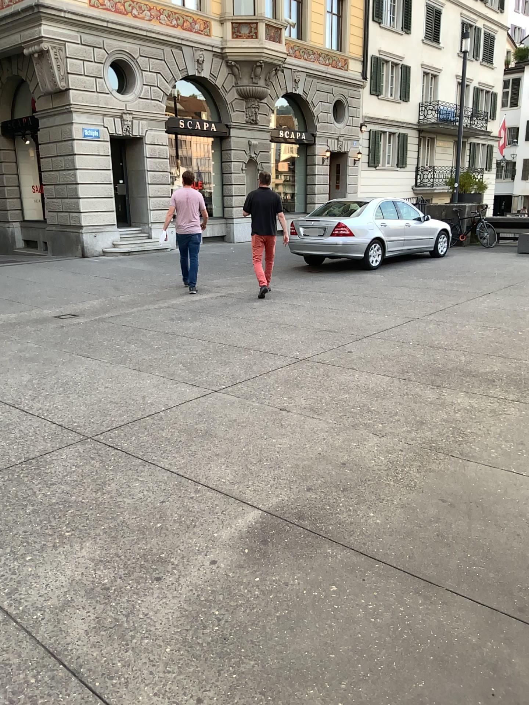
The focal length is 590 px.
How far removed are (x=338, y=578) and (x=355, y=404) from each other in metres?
1.99

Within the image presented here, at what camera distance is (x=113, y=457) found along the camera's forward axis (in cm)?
340

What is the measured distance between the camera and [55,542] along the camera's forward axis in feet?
8.40

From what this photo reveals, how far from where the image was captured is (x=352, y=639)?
197cm

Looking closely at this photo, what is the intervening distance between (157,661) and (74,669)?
0.85ft

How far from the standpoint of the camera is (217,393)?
447 cm

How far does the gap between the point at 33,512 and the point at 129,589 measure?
2.71 feet

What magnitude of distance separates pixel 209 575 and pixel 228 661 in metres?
0.45

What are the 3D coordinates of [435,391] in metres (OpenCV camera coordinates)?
(1.27, 0.30, 4.39)

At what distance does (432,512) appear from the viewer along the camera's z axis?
107 inches

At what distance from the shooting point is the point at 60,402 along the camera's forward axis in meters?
4.34

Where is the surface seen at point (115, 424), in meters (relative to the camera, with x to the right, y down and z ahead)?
(-1.00, 0.49, 3.90)

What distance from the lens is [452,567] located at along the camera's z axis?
232 cm

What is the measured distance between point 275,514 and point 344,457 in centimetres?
73

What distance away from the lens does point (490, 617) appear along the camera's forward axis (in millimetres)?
2053

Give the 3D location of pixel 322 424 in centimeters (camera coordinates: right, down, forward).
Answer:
(37, 48, 383)

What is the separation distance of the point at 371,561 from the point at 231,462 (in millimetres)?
1139

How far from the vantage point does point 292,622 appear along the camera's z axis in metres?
2.06
